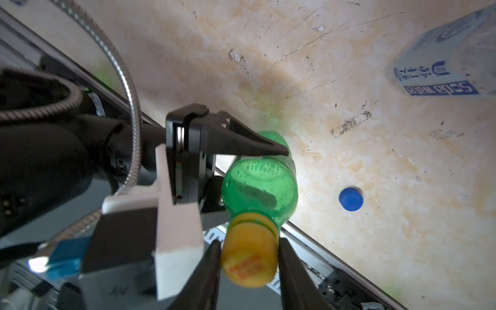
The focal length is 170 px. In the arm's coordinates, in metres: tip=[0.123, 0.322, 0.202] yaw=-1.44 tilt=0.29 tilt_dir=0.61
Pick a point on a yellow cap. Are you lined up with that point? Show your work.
Yellow cap: at (249, 269)
Spot straight below the gripper: (250, 251)
Offset right in the image ≈ 0.001 m
Offset up in the image ≈ 0.003 m
Image right, in the arm's axes = (cos(yaw), sin(yaw)) = (cos(-1.44), sin(-1.44)) = (0.130, -0.991)
Image up, in the arm's axes = (-sin(yaw), cos(yaw)) = (0.991, 0.130)
Move = offset right × image right + offset up × image up = 0.001 × (0.130, -0.991) + 0.003 × (0.991, 0.130) = (0.003, -0.001) m
New position = tip + move = (0.123, 0.322) + (0.003, -0.001) = (0.126, 0.321) m
Distance to move = √(0.003² + (-0.001)²) = 0.003 m
Lined up (within 0.02 m)? 0.003 < 0.02, so yes
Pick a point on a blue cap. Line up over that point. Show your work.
Blue cap: at (351, 199)
Spot straight below the gripper: (250, 251)
Offset right in the image ≈ 0.132 m
Offset up in the image ≈ -0.051 m, after correcting for the viewing angle (in raw pixels, the point is above the landing spot)
Image right, in the arm's axes = (cos(yaw), sin(yaw)) = (cos(-1.44), sin(-1.44)) = (0.130, -0.991)
Image up, in the arm's axes = (-sin(yaw), cos(yaw)) = (0.991, 0.130)
Move = offset right × image right + offset up × image up = 0.132 × (0.130, -0.991) + (-0.051) × (0.991, 0.130) = (-0.033, -0.137) m
New position = tip + move = (0.123, 0.322) + (-0.033, -0.137) = (0.090, 0.185) m
Distance to move = √((-0.033)² + (-0.137)²) = 0.141 m
Lined up to begin with (within 0.02 m)? 0.141 ≥ 0.02, so no
